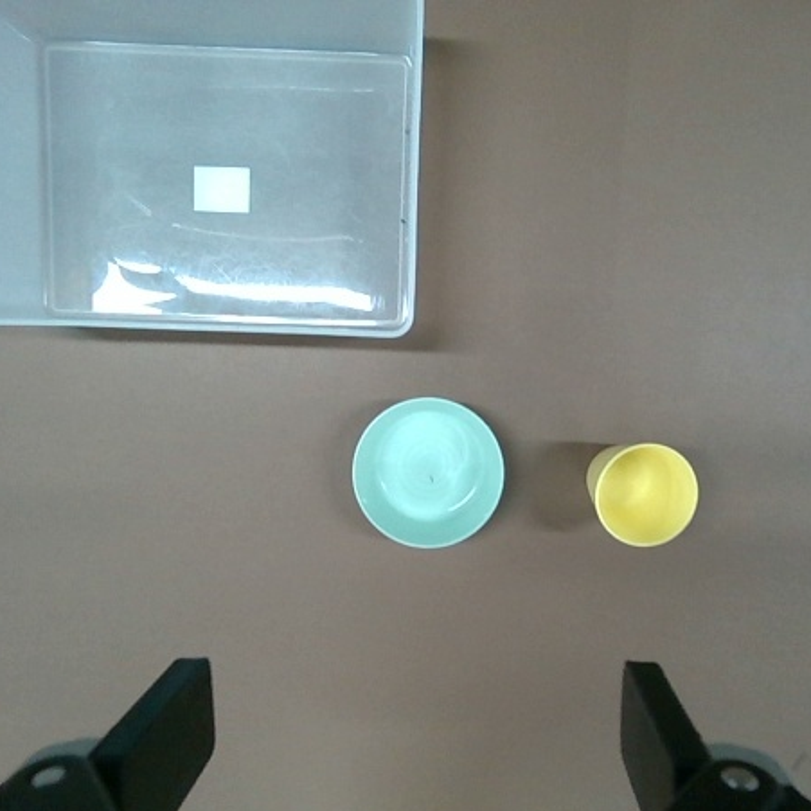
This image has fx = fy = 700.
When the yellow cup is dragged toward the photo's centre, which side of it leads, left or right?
left
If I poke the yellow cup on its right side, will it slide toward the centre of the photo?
yes
